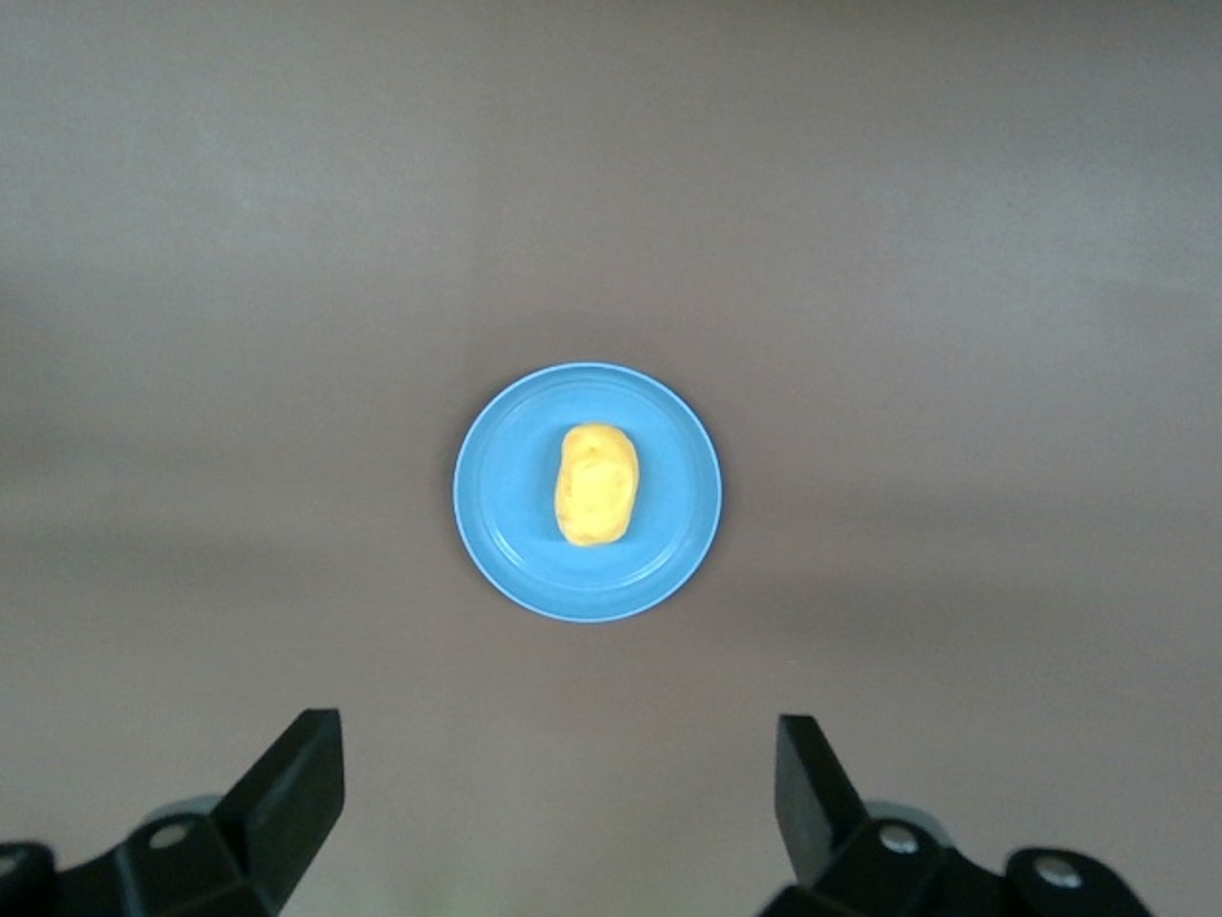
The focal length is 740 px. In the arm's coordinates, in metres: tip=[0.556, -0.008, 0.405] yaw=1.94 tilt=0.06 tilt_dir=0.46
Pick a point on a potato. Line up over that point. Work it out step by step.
Potato: at (600, 472)
Spot straight below the gripper: (592, 457)
Offset right in the image ≈ 0.005 m
Offset up in the image ≈ -0.010 m
Image right, in the arm's axes = (cos(yaw), sin(yaw)) = (cos(1.94), sin(1.94)) = (-0.361, 0.933)
Image up, in the arm's axes = (-sin(yaw), cos(yaw)) = (-0.933, -0.361)
Move = offset right * image right + offset up * image up = 0.005 * (-0.361, 0.933) + (-0.010) * (-0.933, -0.361) = (0.008, 0.008) m
New position = tip + move = (0.556, -0.008) + (0.008, 0.008) = (0.564, 0.000) m
Length of the move = sqrt(0.008^2 + 0.008^2) = 0.011 m
Lined up already (within 0.02 m)? 0.011 < 0.02, so yes
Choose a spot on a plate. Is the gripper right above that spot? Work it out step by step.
Plate: at (506, 469)
Spot straight below the gripper: (592, 457)
Offset right in the image ≈ -0.066 m
Offset up in the image ≈ -0.014 m
Image right, in the arm's axes = (cos(yaw), sin(yaw)) = (cos(1.94), sin(1.94)) = (-0.361, 0.933)
Image up, in the arm's axes = (-sin(yaw), cos(yaw)) = (-0.933, -0.361)
Move = offset right * image right + offset up * image up = -0.066 * (-0.361, 0.933) + (-0.014) * (-0.933, -0.361) = (0.037, -0.057) m
New position = tip + move = (0.556, -0.008) + (0.037, -0.057) = (0.593, -0.065) m
Length of the move = sqrt(0.037^2 + (-0.057)^2) = 0.068 m
Lined up (within 0.02 m)? 0.068 >= 0.02, so no
